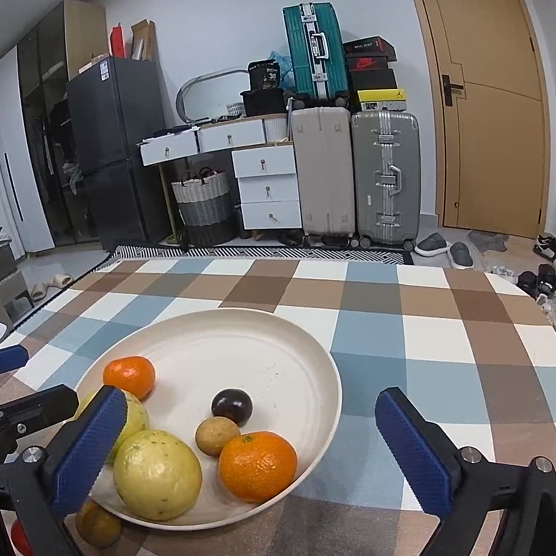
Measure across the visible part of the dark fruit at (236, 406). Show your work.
Real size ≈ 2.5 cm
Edges: (214, 397), (251, 413)
Size in the image = √((251 − 214)² + (413 − 397)²) = 40 px
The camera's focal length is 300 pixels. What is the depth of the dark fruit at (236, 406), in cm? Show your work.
Distance from the camera = focal length × real size ÷ size in the image = 300 × 2.5 ÷ 40 = 18.8 cm
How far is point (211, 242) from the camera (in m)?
1.784
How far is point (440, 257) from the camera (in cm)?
130.0
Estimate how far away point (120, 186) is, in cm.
172.6
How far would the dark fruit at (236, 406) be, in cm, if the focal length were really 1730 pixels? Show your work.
Distance from the camera = focal length × real size ÷ size in the image = 1730 × 2.5 ÷ 40 = 108.1 cm
